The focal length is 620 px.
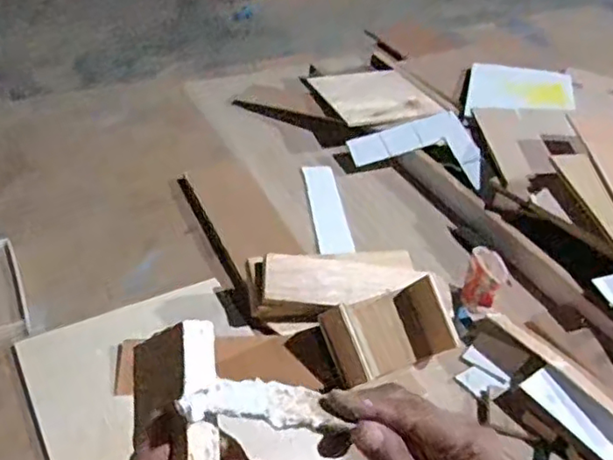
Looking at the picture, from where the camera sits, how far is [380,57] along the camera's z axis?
1322 mm

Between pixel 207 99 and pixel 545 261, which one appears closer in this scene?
pixel 545 261

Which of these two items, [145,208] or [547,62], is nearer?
[145,208]

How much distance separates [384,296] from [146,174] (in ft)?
1.505

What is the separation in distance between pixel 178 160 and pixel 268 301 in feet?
1.344

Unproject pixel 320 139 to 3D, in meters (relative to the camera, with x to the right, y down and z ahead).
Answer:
(0.024, -0.157, 1.102)

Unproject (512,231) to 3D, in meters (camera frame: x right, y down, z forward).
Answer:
(0.282, 0.003, 0.857)

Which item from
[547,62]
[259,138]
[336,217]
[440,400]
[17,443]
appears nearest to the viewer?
[17,443]

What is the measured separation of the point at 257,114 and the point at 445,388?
0.675 metres

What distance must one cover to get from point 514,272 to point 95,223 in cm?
59.8

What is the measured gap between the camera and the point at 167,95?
4.064ft

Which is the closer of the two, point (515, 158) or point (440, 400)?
point (440, 400)

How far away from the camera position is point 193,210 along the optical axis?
0.928 metres

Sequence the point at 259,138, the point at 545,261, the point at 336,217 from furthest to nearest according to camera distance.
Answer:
the point at 259,138
the point at 336,217
the point at 545,261

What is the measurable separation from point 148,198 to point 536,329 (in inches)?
22.89

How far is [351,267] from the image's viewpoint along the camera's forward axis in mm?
747

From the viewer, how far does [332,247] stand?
34.31 inches

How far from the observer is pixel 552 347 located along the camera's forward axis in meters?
0.729

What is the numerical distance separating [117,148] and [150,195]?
135 millimetres

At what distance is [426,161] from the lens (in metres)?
0.992

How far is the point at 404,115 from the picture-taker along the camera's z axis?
3.570ft

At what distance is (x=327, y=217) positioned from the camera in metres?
0.928

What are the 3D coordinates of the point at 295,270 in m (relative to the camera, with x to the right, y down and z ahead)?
(-0.014, 0.048, 0.732)
